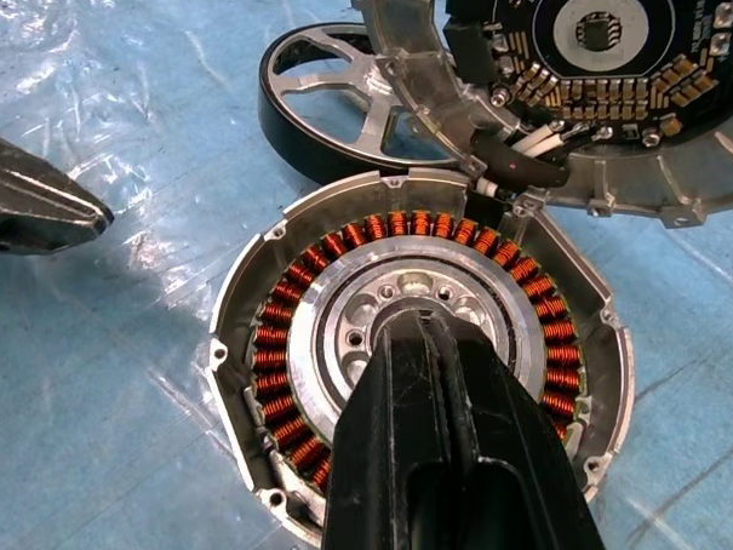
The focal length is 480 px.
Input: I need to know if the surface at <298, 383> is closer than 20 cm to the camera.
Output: Yes.
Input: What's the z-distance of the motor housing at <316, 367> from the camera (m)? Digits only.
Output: 0.109
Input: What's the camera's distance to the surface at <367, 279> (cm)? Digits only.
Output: 11.9
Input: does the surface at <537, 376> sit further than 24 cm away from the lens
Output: No.
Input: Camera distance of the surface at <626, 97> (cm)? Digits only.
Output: 9.1
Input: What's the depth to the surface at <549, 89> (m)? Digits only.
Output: 0.097
